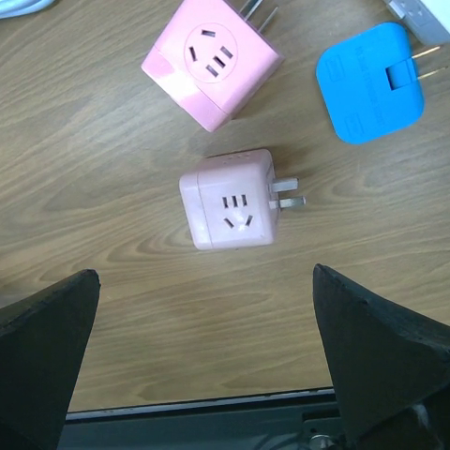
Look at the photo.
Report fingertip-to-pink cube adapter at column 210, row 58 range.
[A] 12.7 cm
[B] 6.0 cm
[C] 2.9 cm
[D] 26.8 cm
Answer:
A
